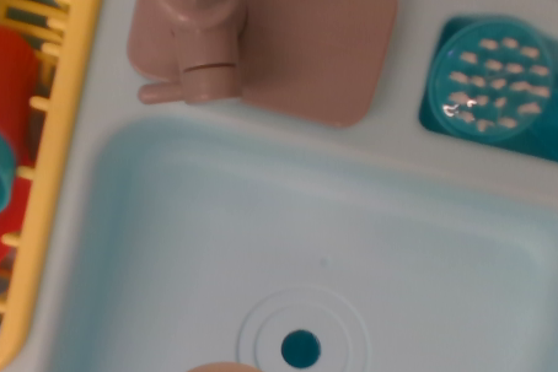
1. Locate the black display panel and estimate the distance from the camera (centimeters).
The camera can't see the black display panel from here.
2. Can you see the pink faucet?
yes
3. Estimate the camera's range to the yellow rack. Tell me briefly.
The range from the camera to the yellow rack is 26.9 cm.
